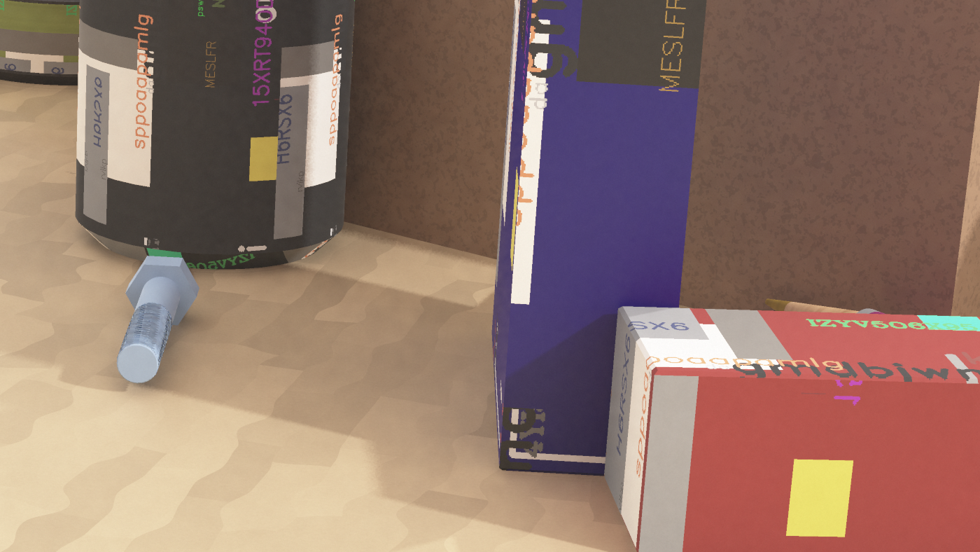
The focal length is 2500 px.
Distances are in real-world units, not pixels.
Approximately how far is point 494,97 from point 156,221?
0.334 ft

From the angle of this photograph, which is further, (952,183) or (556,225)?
(952,183)

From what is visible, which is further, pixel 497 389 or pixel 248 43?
pixel 248 43

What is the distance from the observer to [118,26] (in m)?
0.668

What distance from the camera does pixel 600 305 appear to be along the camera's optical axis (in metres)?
0.539

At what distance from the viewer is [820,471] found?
505mm

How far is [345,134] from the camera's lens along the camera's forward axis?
70.1cm

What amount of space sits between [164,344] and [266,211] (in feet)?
0.305

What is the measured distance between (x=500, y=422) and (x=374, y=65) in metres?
0.195

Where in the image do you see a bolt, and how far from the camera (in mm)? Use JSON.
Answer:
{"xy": [154, 314], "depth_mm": 601}

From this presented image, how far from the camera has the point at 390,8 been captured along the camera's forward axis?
717 mm

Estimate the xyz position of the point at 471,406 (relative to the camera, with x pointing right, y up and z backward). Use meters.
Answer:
(-0.004, -0.031, -0.590)

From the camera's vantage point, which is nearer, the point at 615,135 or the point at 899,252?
the point at 615,135

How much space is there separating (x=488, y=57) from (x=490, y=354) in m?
0.108

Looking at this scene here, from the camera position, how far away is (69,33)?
0.886 m

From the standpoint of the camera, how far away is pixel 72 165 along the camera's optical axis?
78.5cm

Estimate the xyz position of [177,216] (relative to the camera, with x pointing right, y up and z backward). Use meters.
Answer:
(-0.084, 0.016, -0.674)

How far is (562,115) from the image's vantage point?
1.729ft
